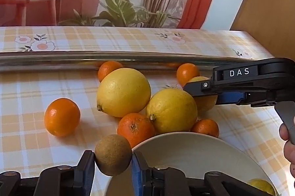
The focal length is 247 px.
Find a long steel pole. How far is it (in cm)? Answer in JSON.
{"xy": [51, 63], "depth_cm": 31.0}
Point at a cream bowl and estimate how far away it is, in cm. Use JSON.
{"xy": [181, 138], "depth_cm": 25.2}
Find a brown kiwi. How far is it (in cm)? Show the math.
Location: (113, 154)
Edge pixels: (107, 135), (119, 174)
Apparent span = sqrt((119 - 107)^2 + (174 - 135)^2) = 41 px
Physical span: about 2.6 cm
Distance = focal length * physical span / apparent span = 247 * 2.6 / 41 = 15.7 cm
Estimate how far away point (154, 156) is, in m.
0.238
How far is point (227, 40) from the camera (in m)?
0.548
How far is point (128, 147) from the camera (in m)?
0.150
